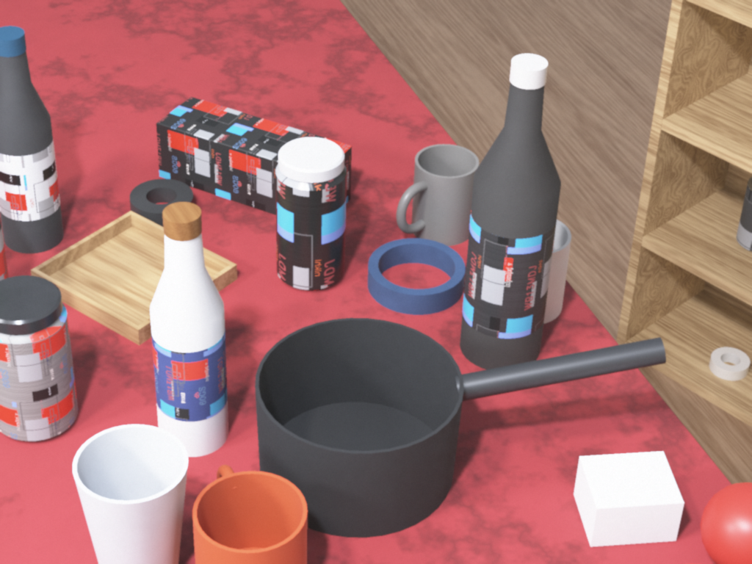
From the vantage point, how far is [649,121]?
3.103 metres

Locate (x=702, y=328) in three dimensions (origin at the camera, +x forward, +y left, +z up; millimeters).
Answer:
(2517, -550, -79)

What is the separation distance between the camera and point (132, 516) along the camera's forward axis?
3.545ft

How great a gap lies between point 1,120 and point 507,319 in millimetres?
516

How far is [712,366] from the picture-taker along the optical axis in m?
2.419

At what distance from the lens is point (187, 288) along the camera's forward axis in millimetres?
1183

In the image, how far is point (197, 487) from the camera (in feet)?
4.086

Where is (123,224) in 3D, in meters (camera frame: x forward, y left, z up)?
(1.532, 0.259, 0.059)

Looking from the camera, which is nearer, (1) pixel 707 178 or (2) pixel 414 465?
(2) pixel 414 465

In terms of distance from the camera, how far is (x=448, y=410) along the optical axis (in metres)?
1.267

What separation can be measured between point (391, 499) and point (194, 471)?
0.182m

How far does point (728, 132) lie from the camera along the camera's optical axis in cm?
220.3

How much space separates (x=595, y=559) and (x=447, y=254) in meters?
0.397

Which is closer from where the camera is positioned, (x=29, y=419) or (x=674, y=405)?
(x=29, y=419)

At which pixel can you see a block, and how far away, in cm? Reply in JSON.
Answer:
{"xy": [628, 499], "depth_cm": 118.7}

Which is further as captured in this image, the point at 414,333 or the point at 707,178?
the point at 707,178

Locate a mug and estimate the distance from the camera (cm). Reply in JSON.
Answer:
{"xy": [250, 520], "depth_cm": 117.0}

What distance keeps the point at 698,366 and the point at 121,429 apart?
148.7cm

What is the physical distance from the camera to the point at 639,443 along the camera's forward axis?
1.307m
